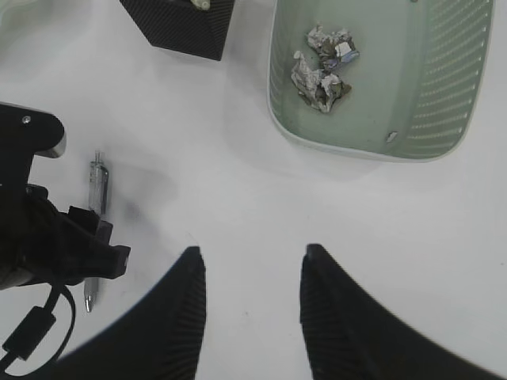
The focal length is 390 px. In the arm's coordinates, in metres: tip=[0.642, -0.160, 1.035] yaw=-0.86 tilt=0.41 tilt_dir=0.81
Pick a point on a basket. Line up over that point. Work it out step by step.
Basket: at (416, 74)
Where the gripper would land: (257, 196)
Gap right in the image ≈ 0.152 m
Gap up in the image ≈ 0.115 m
Image right, in the arm's axes = (cos(yaw), sin(yaw)) = (cos(-0.86), sin(-0.86)) = (0.652, -0.758)
Image up, in the arm's axes = (-sin(yaw), cos(yaw)) = (0.758, 0.652)
Move = gap right × image right + gap up × image up = 0.152 × (0.652, -0.758) + 0.115 × (0.758, 0.652) = (0.186, -0.040) m
Target = tip + move = (0.642, -0.160) + (0.186, -0.040) = (0.828, -0.200) m
Length of the move = √(0.186² + (-0.040)²) = 0.190 m
Already lined up (within 0.02 m)? 0.190 ≥ 0.02, so no
